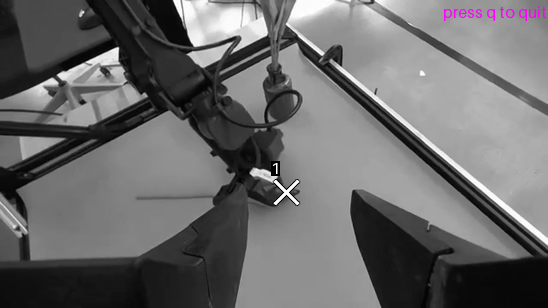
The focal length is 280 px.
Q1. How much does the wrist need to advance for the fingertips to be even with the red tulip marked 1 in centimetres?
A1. Approximately 34.9 cm.

